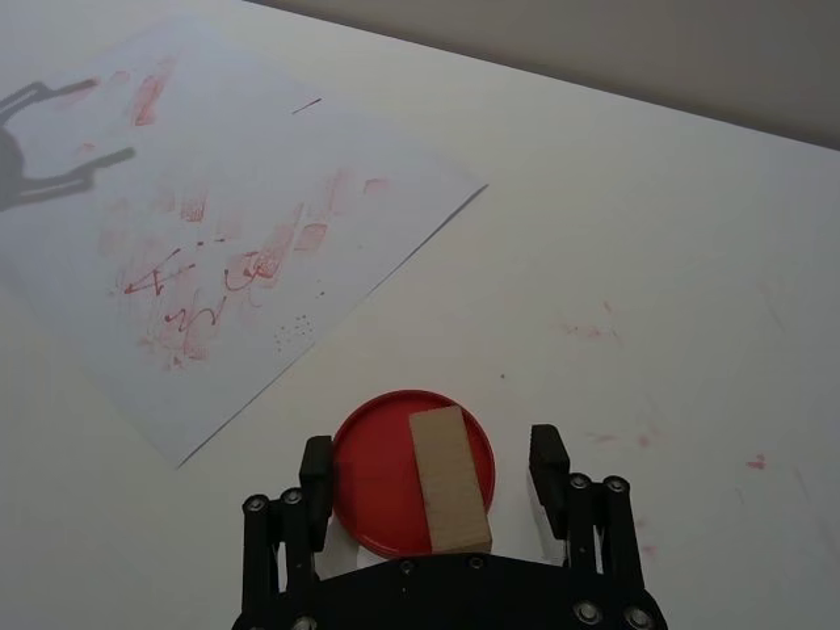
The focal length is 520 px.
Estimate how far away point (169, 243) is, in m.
0.273
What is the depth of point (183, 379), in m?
0.232
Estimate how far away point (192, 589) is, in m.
0.186
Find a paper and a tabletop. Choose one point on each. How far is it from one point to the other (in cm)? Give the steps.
Paper: pixel (198, 248), depth ≈ 27.0 cm
Tabletop: pixel (683, 235), depth ≈ 26.7 cm
Offset across the image ≈ 25.3 cm
Depth offset = 27.0 - 26.7 = 0.3 cm
Straight-line distance = √(offset across the image² + depth offset²) = √(25.3² + 0.3²) = 25.3 cm
